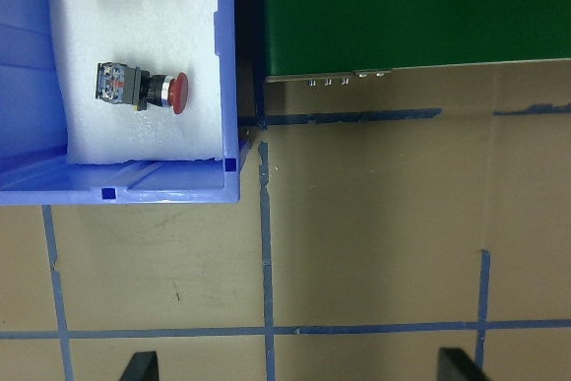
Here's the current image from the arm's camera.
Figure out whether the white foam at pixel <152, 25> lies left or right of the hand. Left, that's it.
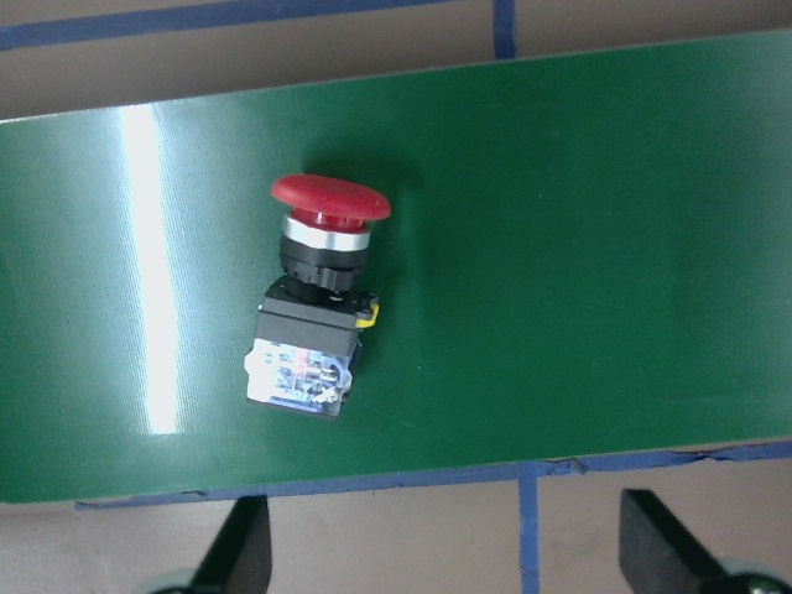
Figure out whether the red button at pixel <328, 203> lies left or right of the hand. Left, that's it.
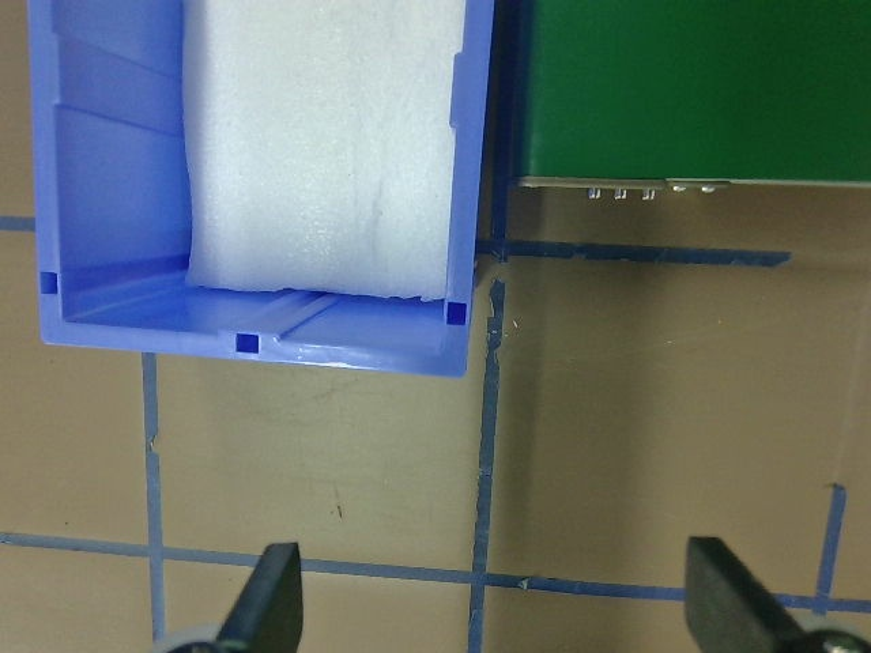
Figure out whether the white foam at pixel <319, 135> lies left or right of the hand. Left, that's it.
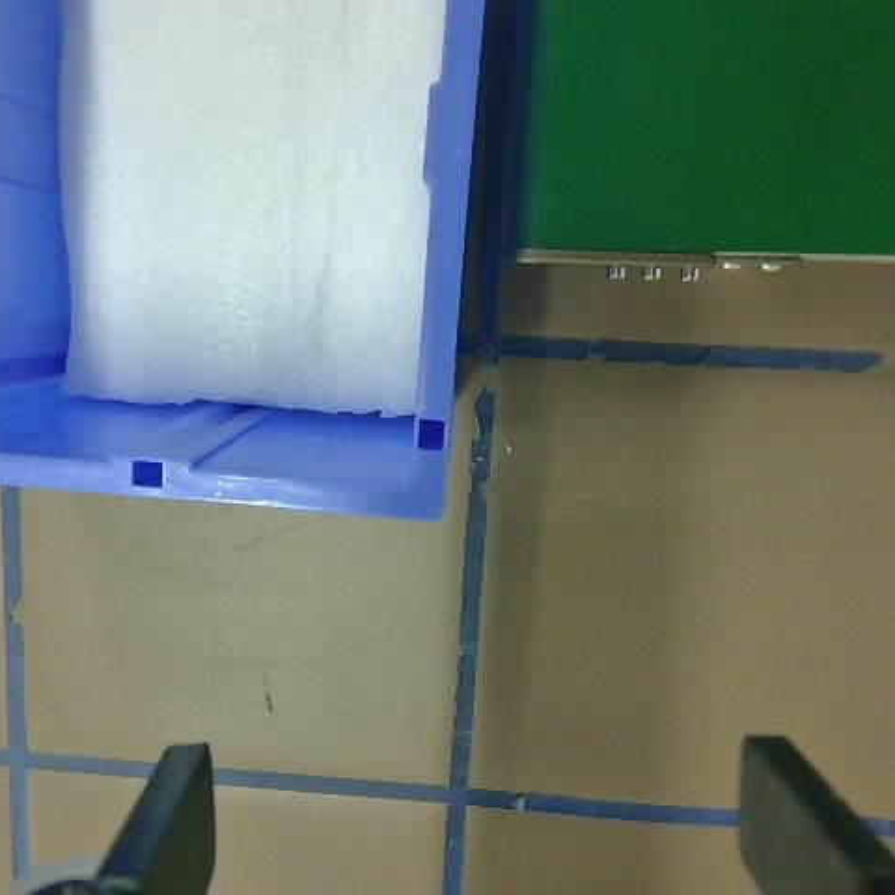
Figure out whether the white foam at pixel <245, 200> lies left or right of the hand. Left, that's it.
